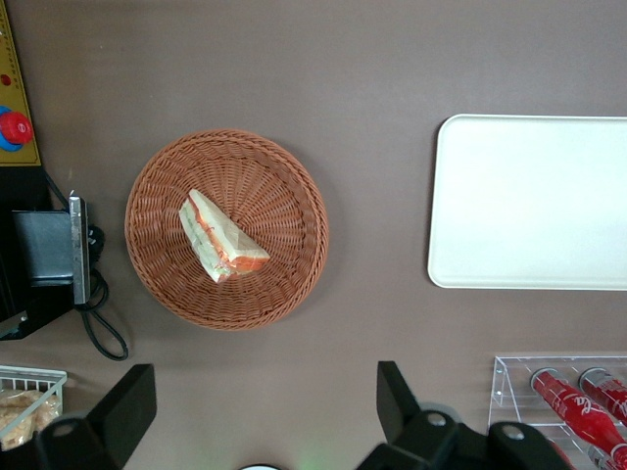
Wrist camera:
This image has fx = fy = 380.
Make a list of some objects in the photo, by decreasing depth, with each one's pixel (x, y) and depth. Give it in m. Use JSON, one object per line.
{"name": "clear plastic bin", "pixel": [512, 397], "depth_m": 0.653}
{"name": "white plastic basket", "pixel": [49, 382], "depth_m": 0.641}
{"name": "red coca-cola bottle", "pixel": [601, 386], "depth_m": 0.623}
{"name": "white tray", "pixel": [519, 202], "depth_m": 0.581}
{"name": "brown wicker basket", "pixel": [258, 183], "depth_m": 0.564}
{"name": "red coca-cola bottle", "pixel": [586, 418], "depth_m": 0.528}
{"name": "packaged bread", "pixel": [222, 249], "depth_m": 0.481}

